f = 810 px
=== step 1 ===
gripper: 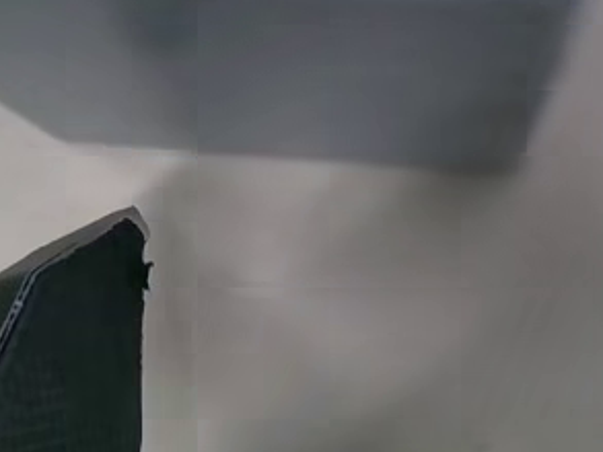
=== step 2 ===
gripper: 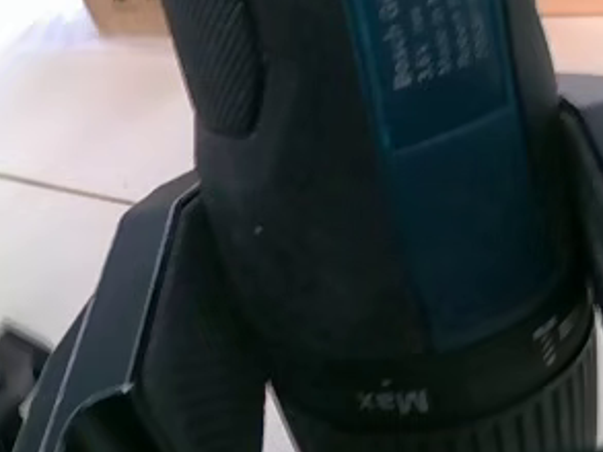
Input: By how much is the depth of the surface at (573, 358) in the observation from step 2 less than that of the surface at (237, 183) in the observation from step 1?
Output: 3.8 centimetres
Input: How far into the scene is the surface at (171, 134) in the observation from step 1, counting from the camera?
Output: 11.6 centimetres
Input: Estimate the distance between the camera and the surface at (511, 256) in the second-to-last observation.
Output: 10.8 centimetres
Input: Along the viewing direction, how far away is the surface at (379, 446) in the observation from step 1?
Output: 10.7 centimetres
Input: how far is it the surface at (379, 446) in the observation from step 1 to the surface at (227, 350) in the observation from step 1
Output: 2.4 centimetres
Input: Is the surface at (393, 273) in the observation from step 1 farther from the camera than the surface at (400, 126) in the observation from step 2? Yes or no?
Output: yes
